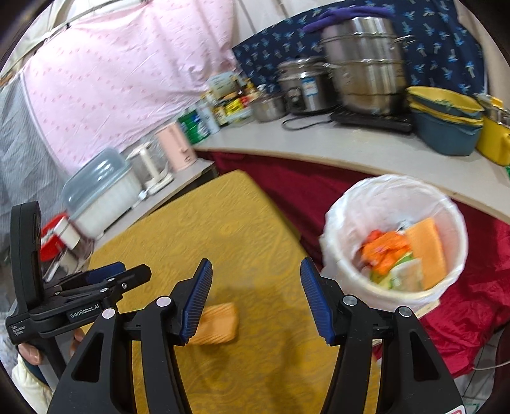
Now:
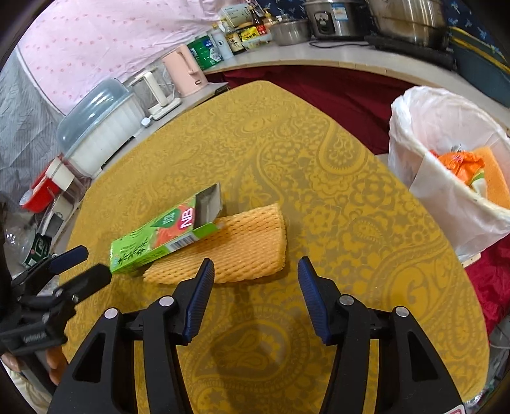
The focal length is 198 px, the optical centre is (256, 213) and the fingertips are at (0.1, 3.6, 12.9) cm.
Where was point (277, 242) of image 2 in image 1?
[231, 324]
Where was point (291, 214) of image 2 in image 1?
[241, 307]
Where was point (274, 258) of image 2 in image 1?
[228, 333]
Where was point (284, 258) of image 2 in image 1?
[234, 333]
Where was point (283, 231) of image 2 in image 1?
[236, 317]
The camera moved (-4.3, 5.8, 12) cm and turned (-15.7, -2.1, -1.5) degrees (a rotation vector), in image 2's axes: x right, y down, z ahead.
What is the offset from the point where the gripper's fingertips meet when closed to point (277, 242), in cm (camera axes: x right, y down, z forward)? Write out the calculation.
Same point in image 1: (231, 324)
Lens distortion: too large to triangulate
Depth by eye: about 14.5 cm
Right of the camera = (x - centre x) * depth / focal length = (277 - 256) * 14.5 / 198 = 1.5 cm
Down from the camera = (y - centre y) * depth / focal length = (242 - 213) * 14.5 / 198 = 2.1 cm
From the fingertips = (right, down, depth) - fingertips = (1.5, 2.1, 14.5) - (0.1, 3.6, 12.9) = (1.4, -1.5, 1.6) cm
Is that point where the fingertips would close? no
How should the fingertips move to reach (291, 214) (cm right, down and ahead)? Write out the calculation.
Same point in image 1: (241, 307)
Lens distortion: small
Without the rotation = (241, 307) rotated by (15.7, 2.1, 1.5) degrees = (248, 246)
Disparity in x = 248 - 291 = -43 px
Pixels from centre = 248 - 256 = -8 px
Depth = (focal length * move right - pixels from centre * move ahead) / disparity = (198 * (-4.3) - (-8) * 12) / (-43) = (-851.4 - (-96)) / (-43) = -755.4 / (-43) = 17.6 cm
Right of the camera = (x - centre x) * depth / focal length = (291 - 256) * 17.6 / 198 = 3.1 cm
Down from the camera = (y - centre y) * depth / focal length = (214 - 213) * 17.6 / 198 = 0.1 cm
From the fingertips = (right, down, depth) - fingertips = (3.1, 0.1, 17.6) - (0.1, 3.6, 12.9) = (3.0, -3.5, 4.7) cm
Is that point where the fingertips would close? no
